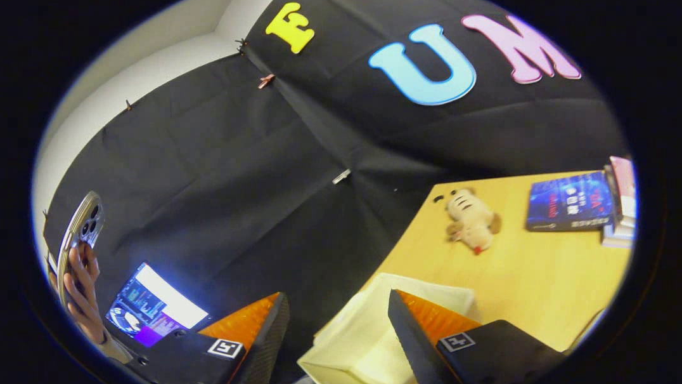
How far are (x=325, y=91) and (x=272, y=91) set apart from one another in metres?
0.366

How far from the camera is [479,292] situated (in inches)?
12.52

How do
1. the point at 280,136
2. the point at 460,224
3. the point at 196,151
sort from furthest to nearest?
1. the point at 280,136
2. the point at 196,151
3. the point at 460,224

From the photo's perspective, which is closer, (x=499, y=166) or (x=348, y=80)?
(x=499, y=166)

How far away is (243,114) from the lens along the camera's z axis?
92.0 centimetres

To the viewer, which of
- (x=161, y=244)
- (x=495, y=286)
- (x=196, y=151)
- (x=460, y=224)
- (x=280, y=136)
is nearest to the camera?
(x=495, y=286)

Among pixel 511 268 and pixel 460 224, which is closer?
pixel 511 268

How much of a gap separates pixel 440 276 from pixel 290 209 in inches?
26.81

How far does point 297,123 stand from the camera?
1.036 metres

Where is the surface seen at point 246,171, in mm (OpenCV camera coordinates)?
(-416, -111, 858)

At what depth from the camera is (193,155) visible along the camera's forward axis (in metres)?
0.762

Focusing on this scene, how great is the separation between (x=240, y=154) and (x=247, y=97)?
414 mm

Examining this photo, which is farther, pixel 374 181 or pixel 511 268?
pixel 374 181

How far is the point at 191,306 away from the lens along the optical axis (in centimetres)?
51.1

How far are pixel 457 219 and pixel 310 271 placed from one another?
2.188 ft

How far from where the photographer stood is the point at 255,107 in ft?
3.140

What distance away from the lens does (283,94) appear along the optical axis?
101.7 cm

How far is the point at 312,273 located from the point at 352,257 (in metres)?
0.217

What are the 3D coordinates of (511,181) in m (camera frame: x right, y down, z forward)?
(0.579, -0.062, 0.533)

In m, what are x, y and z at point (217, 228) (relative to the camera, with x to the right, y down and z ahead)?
(-0.508, 0.161, 0.738)

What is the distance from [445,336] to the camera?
6.8 cm

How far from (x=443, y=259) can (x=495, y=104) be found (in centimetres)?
56.8

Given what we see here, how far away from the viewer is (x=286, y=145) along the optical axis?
97.6 centimetres
